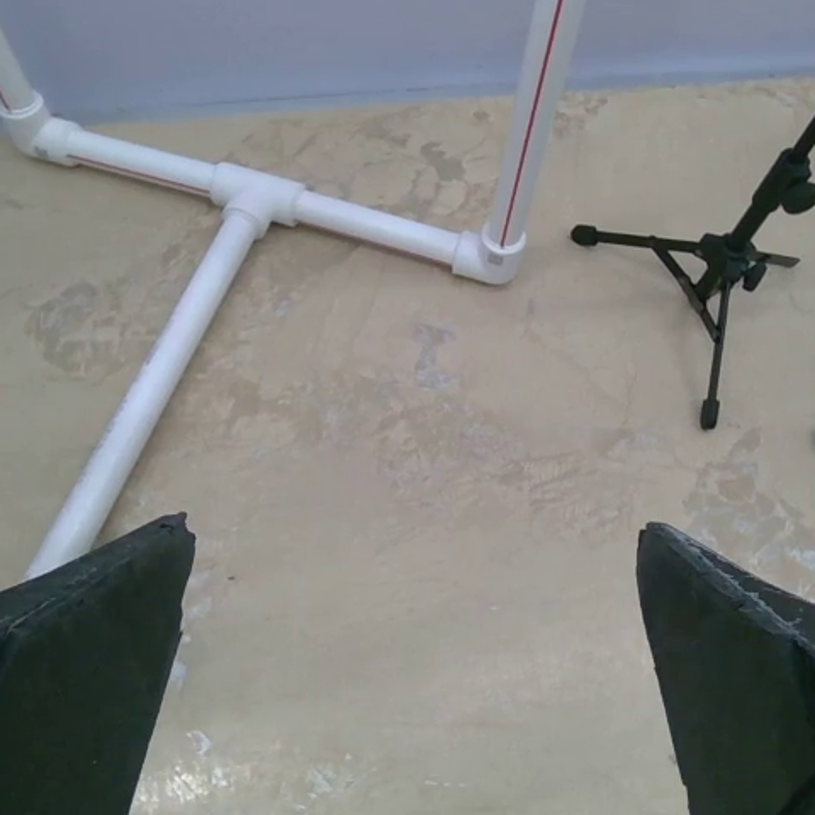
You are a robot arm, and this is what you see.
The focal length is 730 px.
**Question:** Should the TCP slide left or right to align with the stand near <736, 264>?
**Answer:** right

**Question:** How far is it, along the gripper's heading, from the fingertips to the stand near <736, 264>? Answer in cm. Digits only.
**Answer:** 34.1

